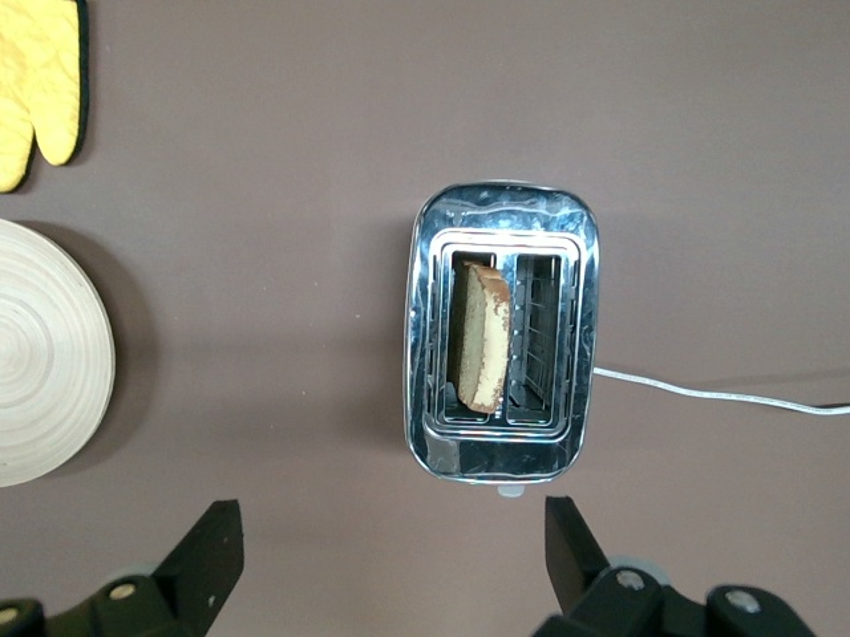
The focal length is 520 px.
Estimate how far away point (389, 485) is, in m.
0.61
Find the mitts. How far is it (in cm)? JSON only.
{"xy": [40, 80], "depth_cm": 54.6}
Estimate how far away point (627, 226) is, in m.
0.58
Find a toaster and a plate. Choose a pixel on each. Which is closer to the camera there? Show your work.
Toaster: pixel (504, 438), depth ~ 41.9 cm
Plate: pixel (40, 353), depth ~ 56.6 cm
Depths: 41.9 < 56.6
Answer: toaster
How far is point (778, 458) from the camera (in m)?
0.60
